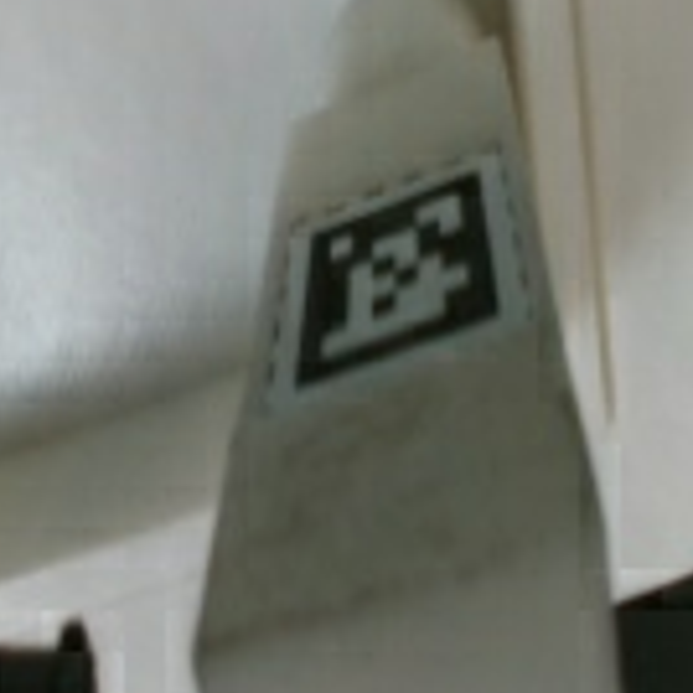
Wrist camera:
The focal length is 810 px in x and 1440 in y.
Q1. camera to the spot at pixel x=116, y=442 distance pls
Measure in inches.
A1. 6.1 inches

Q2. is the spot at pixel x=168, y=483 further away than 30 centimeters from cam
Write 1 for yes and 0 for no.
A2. 0

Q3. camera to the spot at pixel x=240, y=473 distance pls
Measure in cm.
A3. 7.3 centimeters

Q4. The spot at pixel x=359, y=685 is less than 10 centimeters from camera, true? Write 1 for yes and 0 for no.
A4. 1

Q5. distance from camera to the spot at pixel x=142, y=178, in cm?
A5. 14.7 centimeters

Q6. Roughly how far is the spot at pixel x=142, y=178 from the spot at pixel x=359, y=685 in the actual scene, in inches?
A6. 3.8 inches

